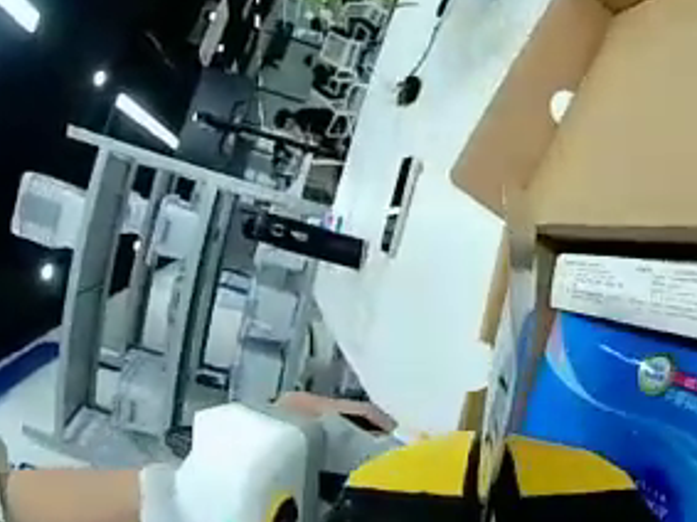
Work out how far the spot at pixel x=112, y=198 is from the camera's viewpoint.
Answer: Roughly 225cm from the viewpoint.
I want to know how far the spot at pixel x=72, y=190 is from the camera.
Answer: About 212cm.
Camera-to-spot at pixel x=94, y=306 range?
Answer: Depth: 231cm.
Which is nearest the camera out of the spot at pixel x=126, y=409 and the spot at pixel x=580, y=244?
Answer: The spot at pixel x=580, y=244 is nearer.
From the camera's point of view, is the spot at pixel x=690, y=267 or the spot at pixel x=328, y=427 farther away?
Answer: The spot at pixel x=328, y=427 sits farther back.
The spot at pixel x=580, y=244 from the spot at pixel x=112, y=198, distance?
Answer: Roughly 237cm.
